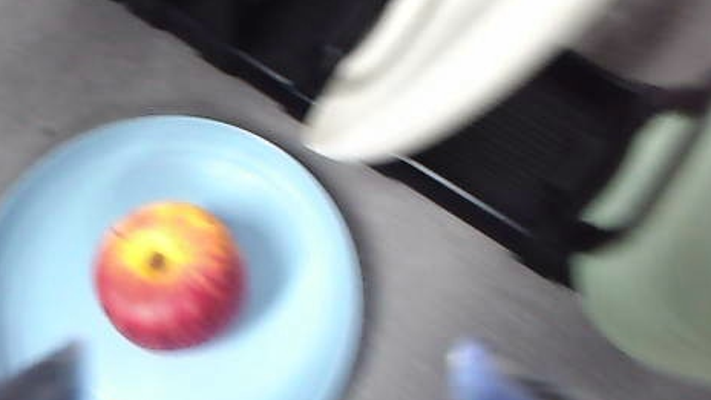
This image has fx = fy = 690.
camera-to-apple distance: 30.5 cm
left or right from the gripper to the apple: left
